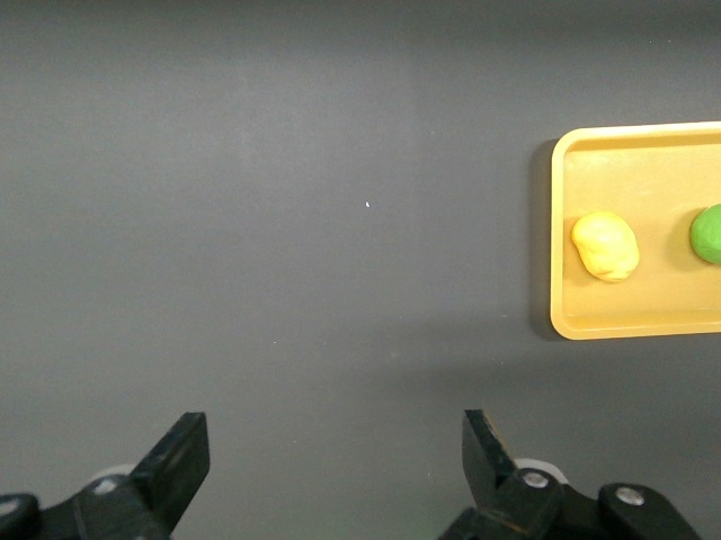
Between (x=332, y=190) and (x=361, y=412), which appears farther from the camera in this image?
(x=361, y=412)

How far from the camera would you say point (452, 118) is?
1.770ft

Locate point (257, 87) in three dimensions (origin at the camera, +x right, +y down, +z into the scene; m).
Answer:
(-0.131, -0.231, 0.534)

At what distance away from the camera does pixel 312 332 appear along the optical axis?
575 mm

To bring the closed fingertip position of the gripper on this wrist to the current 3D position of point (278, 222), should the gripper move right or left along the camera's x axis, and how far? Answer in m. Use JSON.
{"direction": "left", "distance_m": 0.098}

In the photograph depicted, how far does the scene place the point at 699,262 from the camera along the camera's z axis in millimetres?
559

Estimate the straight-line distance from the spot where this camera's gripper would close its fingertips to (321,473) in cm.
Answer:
48.8

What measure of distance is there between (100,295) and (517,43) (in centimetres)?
61.7

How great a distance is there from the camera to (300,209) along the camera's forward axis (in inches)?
21.81

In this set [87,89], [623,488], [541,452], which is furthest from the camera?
[541,452]

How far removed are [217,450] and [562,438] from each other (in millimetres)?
474

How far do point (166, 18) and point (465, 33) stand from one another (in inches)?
14.31

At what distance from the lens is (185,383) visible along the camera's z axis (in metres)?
0.584

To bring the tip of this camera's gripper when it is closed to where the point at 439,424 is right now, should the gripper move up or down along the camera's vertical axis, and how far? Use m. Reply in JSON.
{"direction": "down", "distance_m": 0.142}

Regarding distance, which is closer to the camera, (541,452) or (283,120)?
(283,120)

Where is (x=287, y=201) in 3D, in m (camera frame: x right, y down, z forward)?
(-0.096, -0.092, 0.553)

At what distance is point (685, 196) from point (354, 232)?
1.384 feet

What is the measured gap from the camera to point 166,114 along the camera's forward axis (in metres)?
0.538

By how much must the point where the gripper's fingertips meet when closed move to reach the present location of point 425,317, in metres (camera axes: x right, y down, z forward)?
(0.091, -0.006, 0.409)

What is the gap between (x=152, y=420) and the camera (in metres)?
0.591

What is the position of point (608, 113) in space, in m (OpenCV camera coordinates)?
(0.305, -0.202, 0.538)

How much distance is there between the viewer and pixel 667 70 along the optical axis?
532mm

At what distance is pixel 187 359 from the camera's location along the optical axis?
58.0 centimetres

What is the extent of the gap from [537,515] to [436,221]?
483 millimetres

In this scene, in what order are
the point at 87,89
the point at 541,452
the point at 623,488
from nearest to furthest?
the point at 623,488, the point at 87,89, the point at 541,452

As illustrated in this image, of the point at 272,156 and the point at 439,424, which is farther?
the point at 439,424

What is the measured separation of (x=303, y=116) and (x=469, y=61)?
0.214 meters
